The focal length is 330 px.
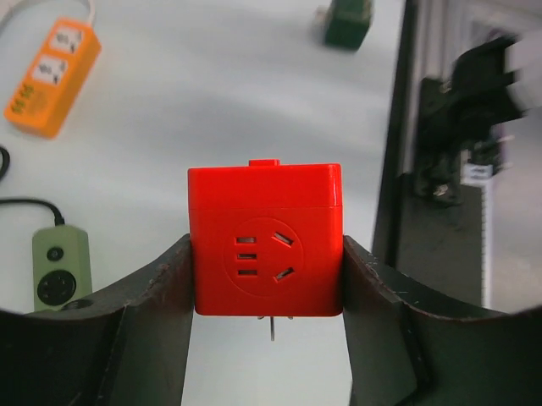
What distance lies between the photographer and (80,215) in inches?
15.17

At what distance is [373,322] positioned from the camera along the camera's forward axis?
100mm

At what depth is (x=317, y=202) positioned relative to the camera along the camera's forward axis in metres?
0.13

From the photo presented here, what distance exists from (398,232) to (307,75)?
259mm

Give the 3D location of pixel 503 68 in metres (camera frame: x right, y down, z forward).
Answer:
(0.241, -0.145, 0.344)

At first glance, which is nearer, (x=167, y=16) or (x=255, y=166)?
(x=255, y=166)

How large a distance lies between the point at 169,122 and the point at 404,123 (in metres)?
0.33

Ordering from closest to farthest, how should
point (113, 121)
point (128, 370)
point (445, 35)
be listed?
point (128, 370), point (113, 121), point (445, 35)

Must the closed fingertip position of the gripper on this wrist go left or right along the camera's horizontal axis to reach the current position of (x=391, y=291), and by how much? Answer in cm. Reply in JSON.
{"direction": "right", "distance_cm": 3.2}

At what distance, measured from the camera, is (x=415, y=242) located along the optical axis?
16.78 inches

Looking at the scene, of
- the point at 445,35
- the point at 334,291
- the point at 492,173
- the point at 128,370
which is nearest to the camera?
the point at 128,370

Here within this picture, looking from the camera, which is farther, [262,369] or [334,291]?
[262,369]

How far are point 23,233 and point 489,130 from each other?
554 mm

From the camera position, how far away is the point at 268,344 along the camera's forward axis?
37.0 centimetres

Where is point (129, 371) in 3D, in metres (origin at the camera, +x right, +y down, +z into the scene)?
(-0.032, 0.037, 0.073)

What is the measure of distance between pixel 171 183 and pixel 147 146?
60 mm

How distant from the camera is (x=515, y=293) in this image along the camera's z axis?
425 millimetres

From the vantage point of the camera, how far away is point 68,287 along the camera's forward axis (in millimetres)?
337

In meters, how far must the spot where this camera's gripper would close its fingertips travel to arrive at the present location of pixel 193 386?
0.28

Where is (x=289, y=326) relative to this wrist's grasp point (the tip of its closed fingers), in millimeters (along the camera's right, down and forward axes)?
(19, 121, 230)

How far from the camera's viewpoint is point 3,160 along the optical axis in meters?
0.39

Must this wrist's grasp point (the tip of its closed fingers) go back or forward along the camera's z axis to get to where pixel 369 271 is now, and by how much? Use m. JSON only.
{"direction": "back", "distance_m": 0.046}

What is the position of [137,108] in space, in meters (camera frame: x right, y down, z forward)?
(-0.180, -0.128, 0.435)

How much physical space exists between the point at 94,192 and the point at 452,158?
0.47 metres

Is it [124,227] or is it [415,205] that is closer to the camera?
[124,227]

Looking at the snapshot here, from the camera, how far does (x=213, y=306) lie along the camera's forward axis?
13.8 cm

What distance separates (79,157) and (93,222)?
86 mm
